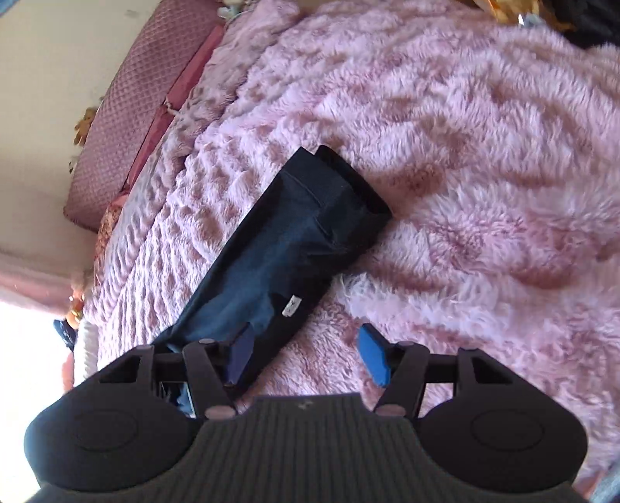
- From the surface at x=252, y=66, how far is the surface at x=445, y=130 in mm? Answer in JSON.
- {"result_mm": 620}
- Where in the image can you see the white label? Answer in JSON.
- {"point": [291, 305]}
